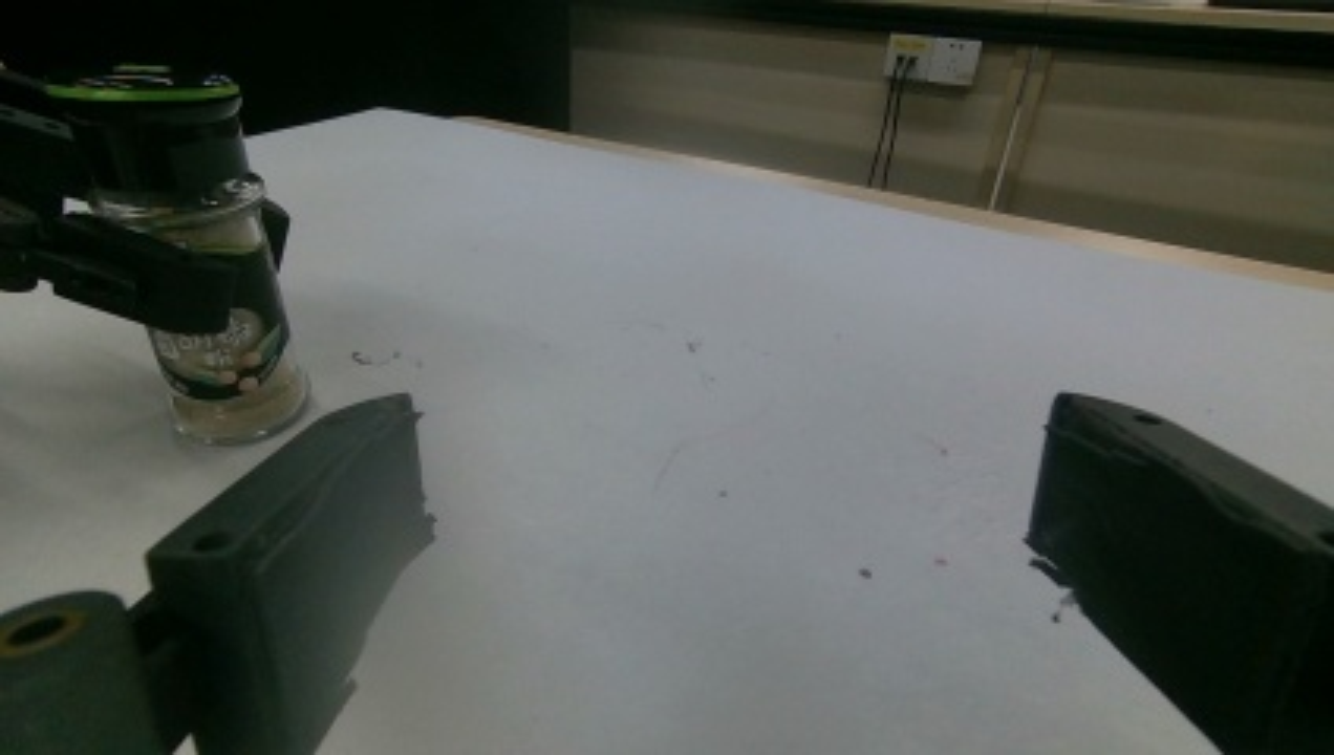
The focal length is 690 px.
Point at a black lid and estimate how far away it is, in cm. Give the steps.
Position in the image: (155, 124)
Edges: (147, 67), (147, 190)
Apparent size = 190 − 67 = 123 px
True size ≈ 3.2 cm
Depth = focal length × true size ÷ apparent size = 690 × 3.2 ÷ 123 = 18.0 cm
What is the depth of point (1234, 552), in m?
0.059
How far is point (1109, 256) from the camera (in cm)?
37.0
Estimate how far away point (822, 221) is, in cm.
40.6
